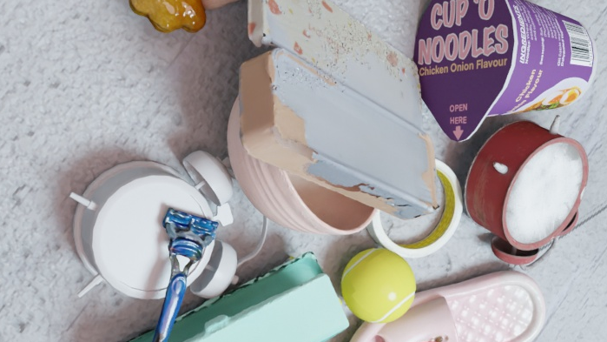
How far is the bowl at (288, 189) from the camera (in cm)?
63.3
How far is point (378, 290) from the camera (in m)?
0.666
